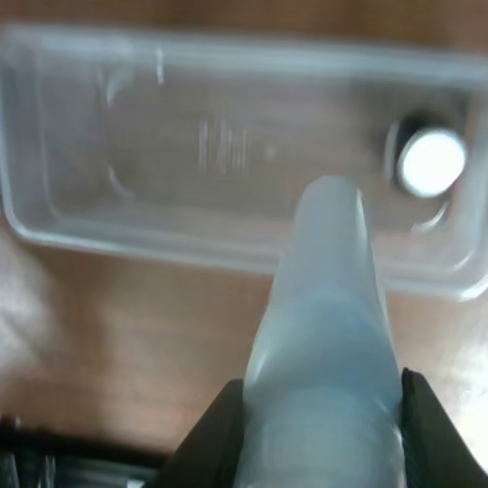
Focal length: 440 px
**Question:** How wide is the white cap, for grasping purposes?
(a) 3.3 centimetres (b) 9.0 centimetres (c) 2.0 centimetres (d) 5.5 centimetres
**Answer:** a

